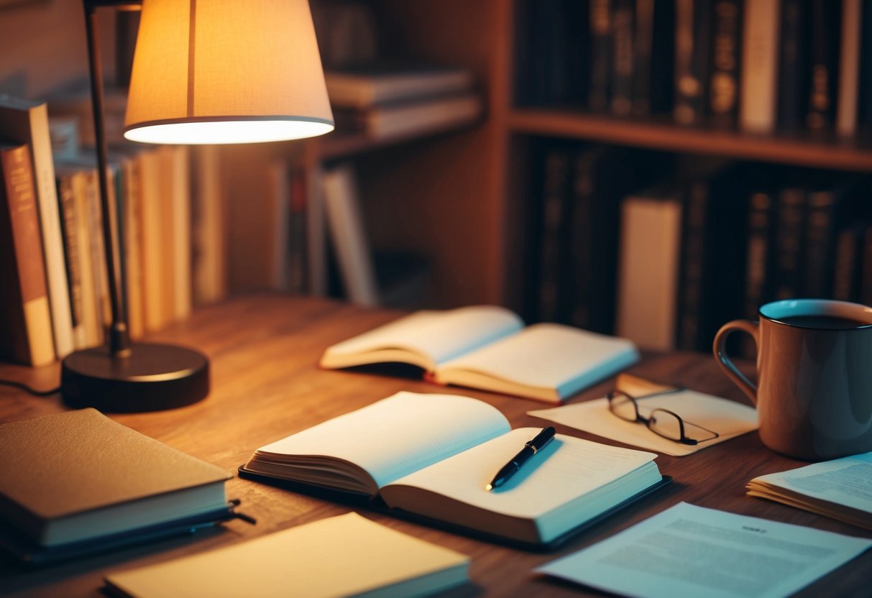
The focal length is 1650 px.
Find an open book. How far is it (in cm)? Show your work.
Position in the image: (459, 469)
Edges: (261, 448), (662, 483)
Size in the image = √((662 - 261)² + (483 - 448)²) = 403 px
Real size ≈ 26.7 cm
Distance from the camera = focal length · real size / size in the image = 1650 · 26.7 / 403 = 109.3 cm
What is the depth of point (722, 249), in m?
1.77
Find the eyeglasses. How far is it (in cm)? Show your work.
Position in the image: (658, 418)
Edges: (606, 396), (715, 438)
Size in the image = √((715 - 606)² + (438 - 396)²) = 117 px
Real size ≈ 8.6 cm
Distance from the camera = focal length · real size / size in the image = 1650 · 8.6 / 117 = 121.3 cm
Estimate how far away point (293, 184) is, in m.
1.67
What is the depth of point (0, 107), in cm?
127.7
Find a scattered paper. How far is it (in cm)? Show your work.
Position in the image: (645, 437)
Edges: (528, 414), (756, 421)
Size in the image = √((756 - 528)² + (421 - 414)²) = 228 px
Real size ≈ 17.1 cm
Distance from the camera = focal length · real size / size in the image = 1650 · 17.1 / 228 = 123.8 cm
